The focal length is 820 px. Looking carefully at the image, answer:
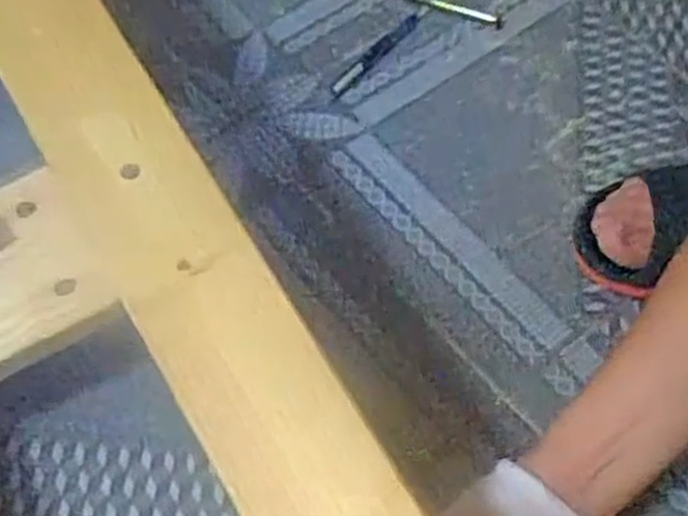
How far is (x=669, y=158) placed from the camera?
605 millimetres

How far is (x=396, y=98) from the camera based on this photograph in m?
0.657

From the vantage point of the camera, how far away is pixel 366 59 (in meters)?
0.677

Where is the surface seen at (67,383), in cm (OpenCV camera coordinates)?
(-17.6, 8.3, 53.9)

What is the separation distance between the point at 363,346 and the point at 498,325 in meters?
0.094

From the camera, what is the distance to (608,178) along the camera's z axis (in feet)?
1.988

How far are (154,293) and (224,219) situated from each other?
0.165ft

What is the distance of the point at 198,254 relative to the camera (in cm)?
41.1

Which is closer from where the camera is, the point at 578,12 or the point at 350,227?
the point at 350,227

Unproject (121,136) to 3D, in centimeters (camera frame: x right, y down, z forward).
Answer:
(-11.3, -6.1, 44.7)

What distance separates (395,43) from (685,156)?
24.8 centimetres

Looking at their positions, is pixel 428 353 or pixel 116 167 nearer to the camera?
pixel 116 167

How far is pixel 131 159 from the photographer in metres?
0.445

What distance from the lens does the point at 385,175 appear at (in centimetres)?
61.9

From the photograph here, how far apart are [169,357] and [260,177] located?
0.251 metres

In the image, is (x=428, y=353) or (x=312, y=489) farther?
(x=428, y=353)

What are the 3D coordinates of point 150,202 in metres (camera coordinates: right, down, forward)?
(-0.097, -0.026, 0.433)

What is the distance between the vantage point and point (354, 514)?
347 millimetres

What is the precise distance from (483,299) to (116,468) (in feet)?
0.864

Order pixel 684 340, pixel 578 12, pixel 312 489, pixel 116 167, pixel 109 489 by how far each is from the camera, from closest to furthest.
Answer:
pixel 312 489 → pixel 684 340 → pixel 116 167 → pixel 109 489 → pixel 578 12

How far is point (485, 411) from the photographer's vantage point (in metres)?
0.518

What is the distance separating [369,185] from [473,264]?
0.100 m

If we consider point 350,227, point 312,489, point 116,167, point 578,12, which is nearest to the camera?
point 312,489
